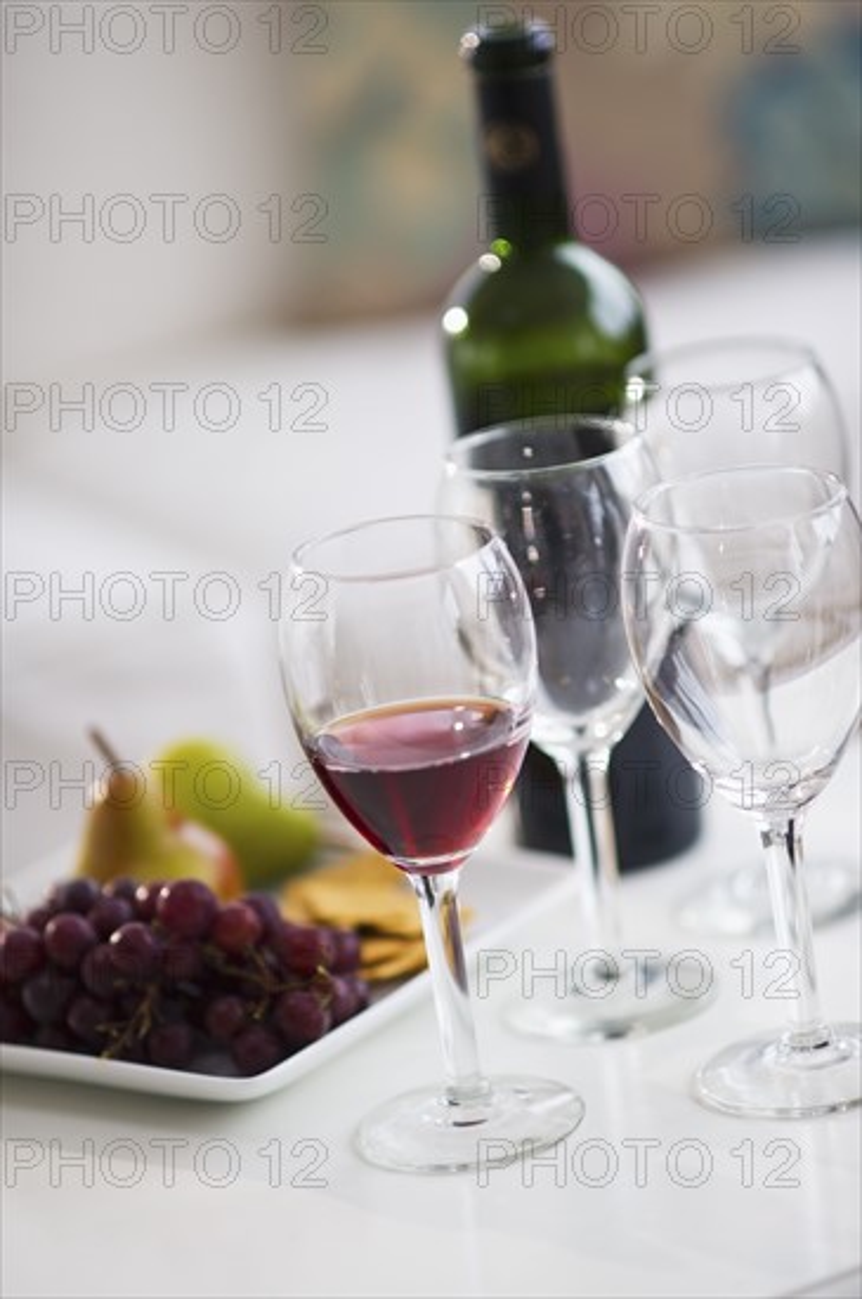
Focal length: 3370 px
* **depth of the glass foot located at column 468, row 1127:** 96.8 centimetres
* **physical length of the wine glass located at column 426, row 775:** 18.1 centimetres
* **the glass foot located at column 468, row 1127 actual length:** 6.5 centimetres
* **approx. length of the wine bottle located at column 549, row 367:** 30.0 centimetres
* **estimated depth of the glass stem located at column 449, row 986:** 96.1 centimetres
* **the wine bottle located at column 549, row 367 width, estimated:** 6.8 centimetres
